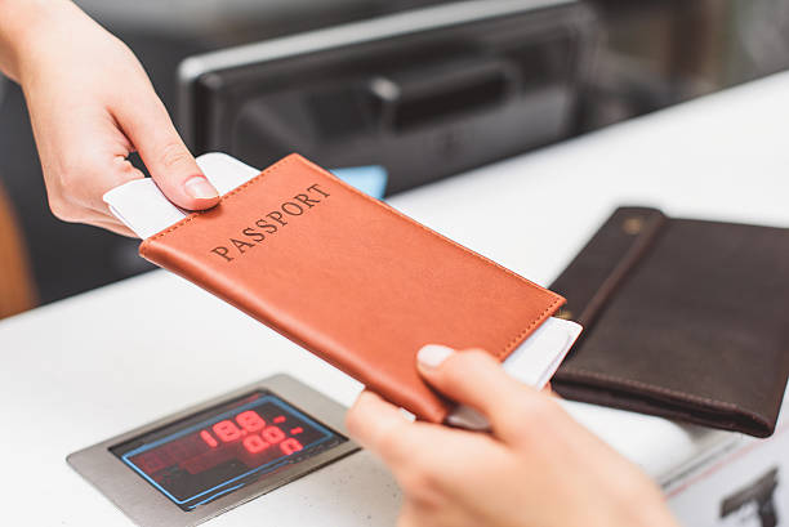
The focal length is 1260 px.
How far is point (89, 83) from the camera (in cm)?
53.0
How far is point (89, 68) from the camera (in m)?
0.535
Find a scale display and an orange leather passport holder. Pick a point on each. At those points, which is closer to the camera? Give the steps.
Scale display: pixel (226, 447), depth ≈ 50.2 cm
Orange leather passport holder: pixel (352, 278), depth ≈ 44.1 cm
Compare the depths: 44.1 < 50.2
Closer to the camera: orange leather passport holder
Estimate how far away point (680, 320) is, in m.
0.555
